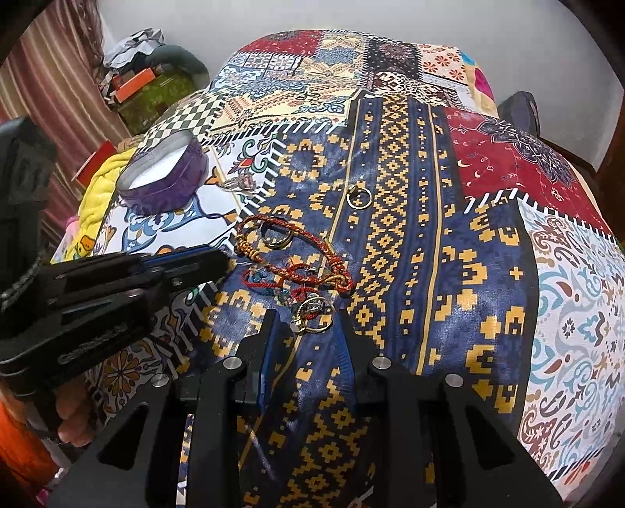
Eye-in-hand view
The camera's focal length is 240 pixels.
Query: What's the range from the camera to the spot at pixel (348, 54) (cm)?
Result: 44.7 cm
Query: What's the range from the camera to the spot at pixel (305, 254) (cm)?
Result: 15.2 cm
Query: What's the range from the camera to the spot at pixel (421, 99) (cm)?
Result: 37.3 cm
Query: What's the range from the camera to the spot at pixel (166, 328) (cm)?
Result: 13.4 cm
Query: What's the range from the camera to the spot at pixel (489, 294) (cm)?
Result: 7.5 cm
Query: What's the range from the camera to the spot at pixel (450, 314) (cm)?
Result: 8.1 cm
